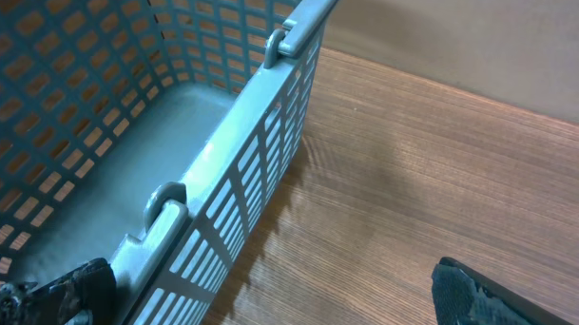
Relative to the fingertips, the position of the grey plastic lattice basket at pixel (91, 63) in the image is higher.
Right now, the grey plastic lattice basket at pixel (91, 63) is 37 centimeters from the gripper tips.
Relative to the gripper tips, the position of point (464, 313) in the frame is lower.
